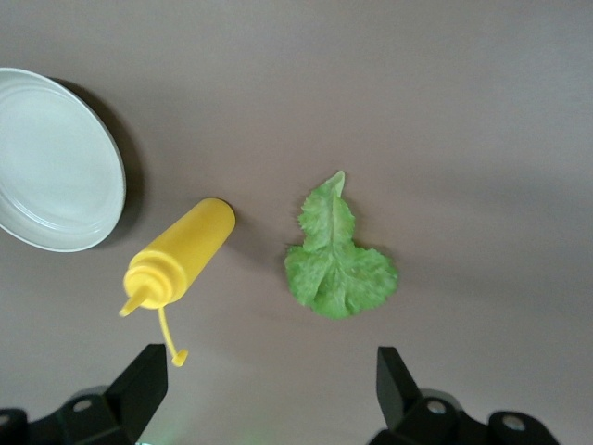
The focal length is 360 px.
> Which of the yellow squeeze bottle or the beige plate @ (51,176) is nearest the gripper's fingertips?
The yellow squeeze bottle sits closer.
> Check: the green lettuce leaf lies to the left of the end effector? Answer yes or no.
No.
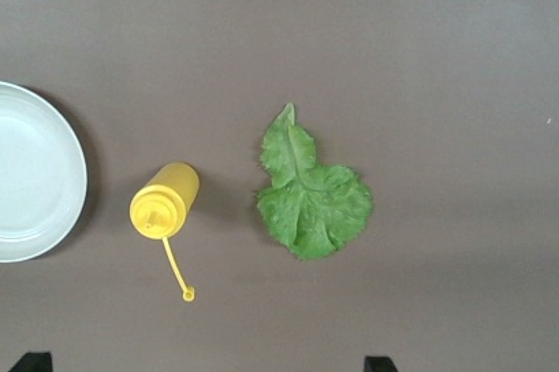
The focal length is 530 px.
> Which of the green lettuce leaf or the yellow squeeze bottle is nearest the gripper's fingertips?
The yellow squeeze bottle sits closer.
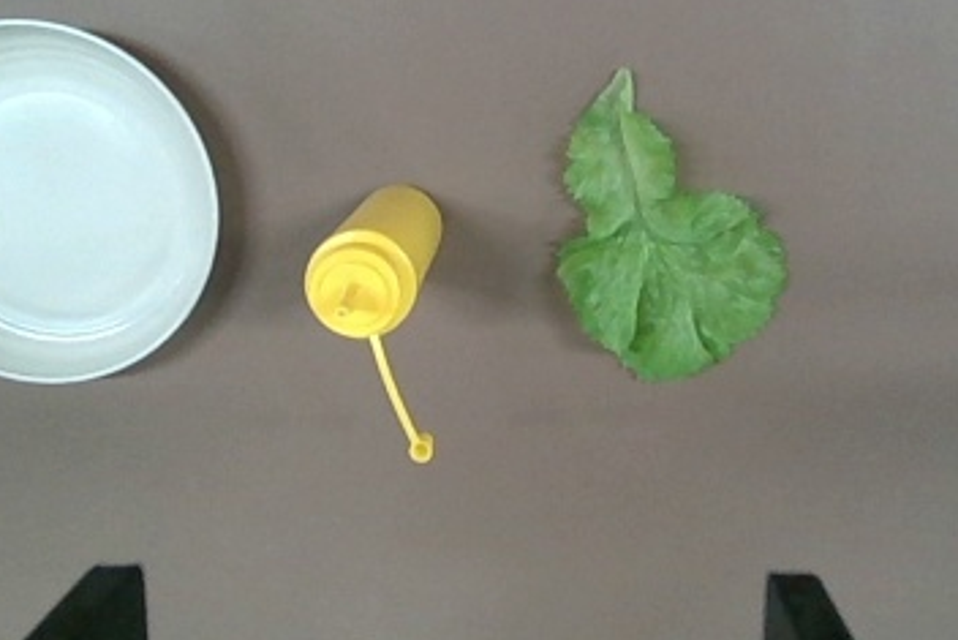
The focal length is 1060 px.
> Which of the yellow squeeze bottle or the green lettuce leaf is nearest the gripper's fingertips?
The yellow squeeze bottle sits closer.
